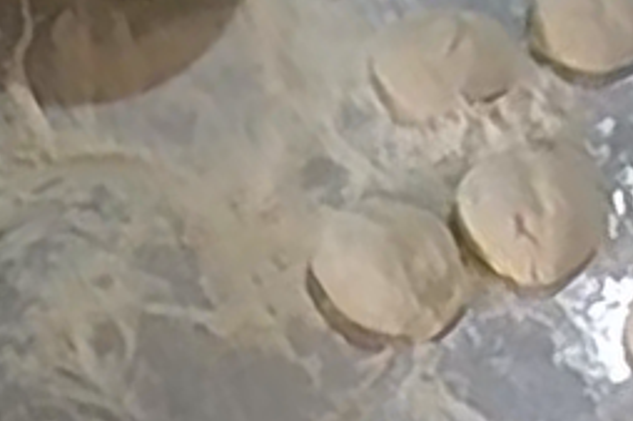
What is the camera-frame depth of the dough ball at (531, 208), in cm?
72.6
